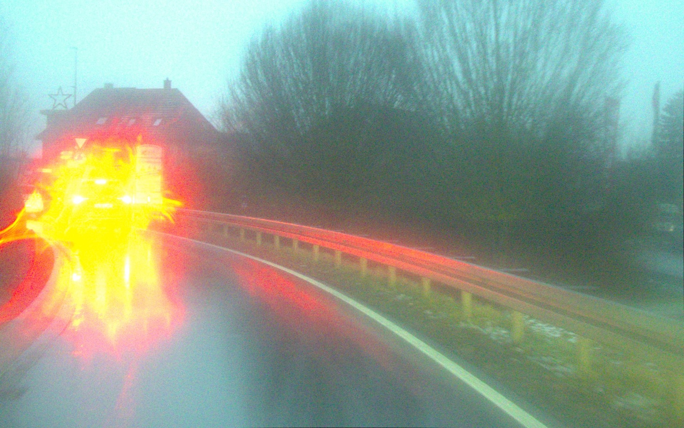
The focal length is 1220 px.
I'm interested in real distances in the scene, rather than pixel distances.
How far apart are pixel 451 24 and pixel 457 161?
271 cm

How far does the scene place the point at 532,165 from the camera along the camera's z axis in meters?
22.6

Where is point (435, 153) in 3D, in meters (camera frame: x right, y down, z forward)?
(1.90, -1.10, 24.22)

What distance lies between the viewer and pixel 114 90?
6124 cm

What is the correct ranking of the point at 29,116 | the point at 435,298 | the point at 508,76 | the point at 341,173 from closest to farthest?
the point at 29,116
the point at 435,298
the point at 508,76
the point at 341,173

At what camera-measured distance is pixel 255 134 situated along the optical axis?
34555mm

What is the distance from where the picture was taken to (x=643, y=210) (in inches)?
1500

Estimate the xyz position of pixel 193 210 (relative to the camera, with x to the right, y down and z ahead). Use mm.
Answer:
(-5129, 38, 42700)

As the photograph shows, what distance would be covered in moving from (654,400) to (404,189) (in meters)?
26.4

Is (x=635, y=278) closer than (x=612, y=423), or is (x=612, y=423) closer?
(x=612, y=423)

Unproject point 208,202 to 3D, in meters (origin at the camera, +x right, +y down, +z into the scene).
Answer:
(-4.64, -0.24, 43.04)

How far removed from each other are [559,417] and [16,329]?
5.63 m

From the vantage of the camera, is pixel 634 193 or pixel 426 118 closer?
pixel 426 118

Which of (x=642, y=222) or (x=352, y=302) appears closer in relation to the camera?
(x=352, y=302)

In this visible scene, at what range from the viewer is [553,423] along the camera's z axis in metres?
7.85

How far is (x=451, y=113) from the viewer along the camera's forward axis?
74.1 feet

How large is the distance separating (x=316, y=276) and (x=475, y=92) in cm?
483

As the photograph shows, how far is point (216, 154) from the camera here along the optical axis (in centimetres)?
4311

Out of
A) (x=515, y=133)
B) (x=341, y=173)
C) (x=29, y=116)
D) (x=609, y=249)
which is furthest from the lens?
(x=609, y=249)

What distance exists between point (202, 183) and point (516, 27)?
73.8ft

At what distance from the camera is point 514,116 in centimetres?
2181

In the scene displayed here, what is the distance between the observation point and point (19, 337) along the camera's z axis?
11001 millimetres

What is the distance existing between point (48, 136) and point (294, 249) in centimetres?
3615
